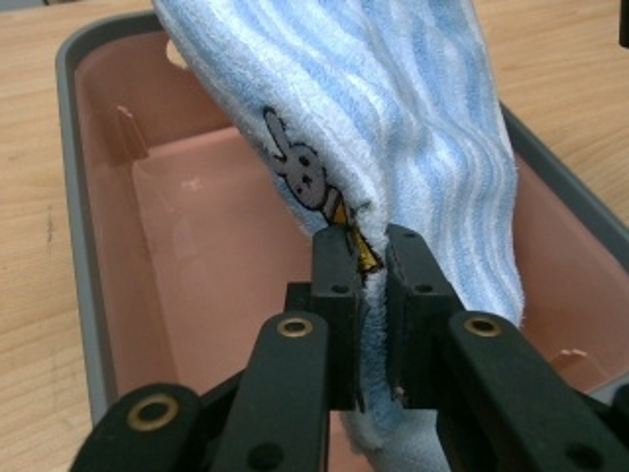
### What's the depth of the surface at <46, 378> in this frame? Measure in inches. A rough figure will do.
Approx. 8 inches

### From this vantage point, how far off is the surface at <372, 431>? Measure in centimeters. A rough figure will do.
Approx. 10 centimeters

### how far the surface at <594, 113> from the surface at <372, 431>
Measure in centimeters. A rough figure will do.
Approx. 36 centimeters

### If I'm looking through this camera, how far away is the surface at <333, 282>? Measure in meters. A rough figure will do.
Approx. 0.08 meters

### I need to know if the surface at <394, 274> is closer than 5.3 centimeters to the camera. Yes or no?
No

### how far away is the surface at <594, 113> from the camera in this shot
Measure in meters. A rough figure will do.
Approx. 0.34 meters

